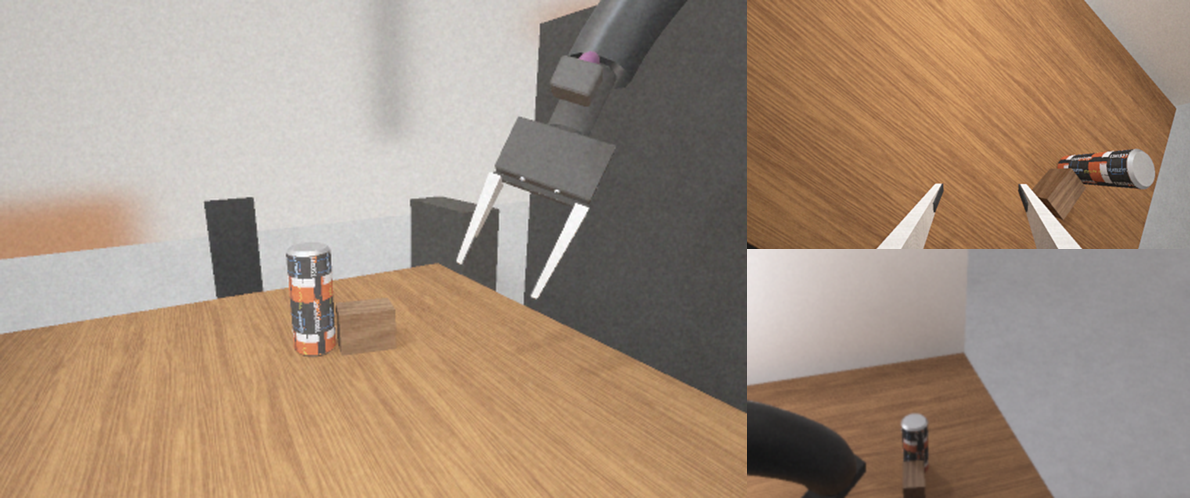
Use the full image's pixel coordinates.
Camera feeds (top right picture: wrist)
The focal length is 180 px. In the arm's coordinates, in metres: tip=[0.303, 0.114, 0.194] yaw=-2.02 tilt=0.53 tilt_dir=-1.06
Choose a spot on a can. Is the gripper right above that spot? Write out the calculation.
Can: at (1112, 168)
Going straight down, the gripper lands at: (956, 180)
Gap right in the picture ≈ 0.193 m
Gap up in the picture ≈ 0.019 m
Picture right, in the arm's axes = (cos(yaw), sin(yaw)) = (cos(-2.02), sin(-2.02)) = (-0.434, -0.901)
Picture up, in the arm's axes = (-sin(yaw), cos(yaw)) = (0.901, -0.434)
Move = gap right · picture right + gap up · picture up = 0.193 · (-0.434, -0.901) + 0.019 · (0.901, -0.434) = (-0.067, -0.182) m
Goal = tip + move = (0.303, 0.114) + (-0.067, -0.182) = (0.236, -0.068) m
Length of the move = √((-0.067)² + (-0.182)²) = 0.194 m
Lined up (within 0.02 m)? 0.194 ≥ 0.02, so no
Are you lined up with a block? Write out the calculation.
Block: at (1059, 190)
Going straight down, the gripper lands at: (956, 180)
Gap right in the picture ≈ 0.151 m
Gap up in the picture ≈ -0.015 m
Picture right, in the arm's axes = (cos(yaw), sin(yaw)) = (cos(-2.02), sin(-2.02)) = (-0.434, -0.901)
Picture up, in the arm's axes = (-sin(yaw), cos(yaw)) = (0.901, -0.434)
Move = gap right · picture right + gap up · picture up = 0.151 · (-0.434, -0.901) + (-0.015) · (0.901, -0.434) = (-0.079, -0.130) m
Goal = tip + move = (0.303, 0.114) + (-0.079, -0.130) = (0.224, -0.016) m
Length of the move = √((-0.079)² + (-0.130)²) = 0.152 m
Lined up (within 0.02 m)? 0.152 ≥ 0.02, so no
